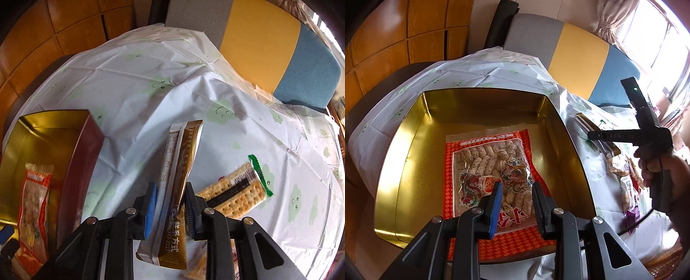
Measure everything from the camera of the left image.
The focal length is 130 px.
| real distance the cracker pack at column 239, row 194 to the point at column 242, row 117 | 0.128 metres |
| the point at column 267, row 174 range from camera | 0.158 metres |
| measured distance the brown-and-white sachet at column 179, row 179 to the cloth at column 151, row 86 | 0.182 metres |
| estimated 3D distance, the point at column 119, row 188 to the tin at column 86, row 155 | 0.057 metres |
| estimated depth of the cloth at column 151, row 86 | 0.219 metres |
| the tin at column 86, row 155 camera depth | 0.134 metres |
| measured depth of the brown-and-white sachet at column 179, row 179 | 0.111 metres |
